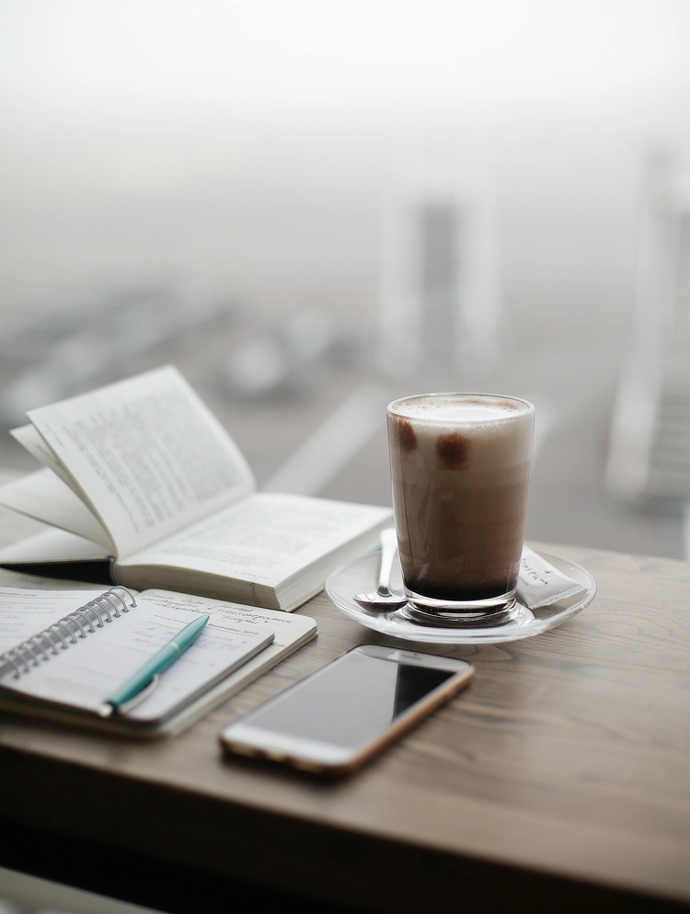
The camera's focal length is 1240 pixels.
Operator: Set the gripper width for the glass coffee cup: how wide is it, in millimetres? Tell me briefly.
Robot: The glass coffee cup: about 74 millimetres.
Operator: What's the grasp width for the metal spoon, in millimetres? Tell me briefly.
Robot: Around 29 millimetres across.
Operator: Check the length of the white saucer. Report lengths in millimetres. Tell me briefly.
Robot: I'd put the white saucer at 143 millimetres.
Operator: Determine the physical width of the teal pen. Report lengths in millimetres. Tell me briefly.
Robot: Around 9 millimetres, I'd say.
